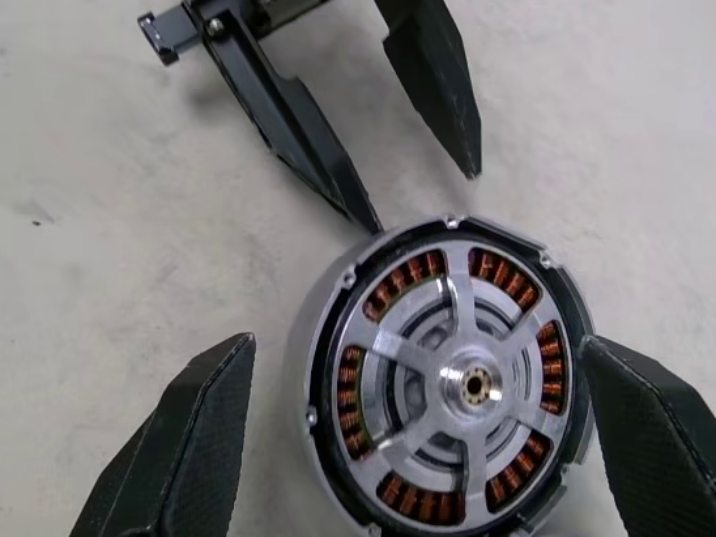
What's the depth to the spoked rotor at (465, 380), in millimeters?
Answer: ~120 millimeters
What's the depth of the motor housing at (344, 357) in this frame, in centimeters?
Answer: ~12.0 centimeters
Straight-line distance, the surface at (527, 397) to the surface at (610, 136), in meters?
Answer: ~0.158 meters
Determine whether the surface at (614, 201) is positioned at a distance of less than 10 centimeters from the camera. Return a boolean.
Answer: false
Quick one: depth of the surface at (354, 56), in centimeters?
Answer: ~19.2 centimeters
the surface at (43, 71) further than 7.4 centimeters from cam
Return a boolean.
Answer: true
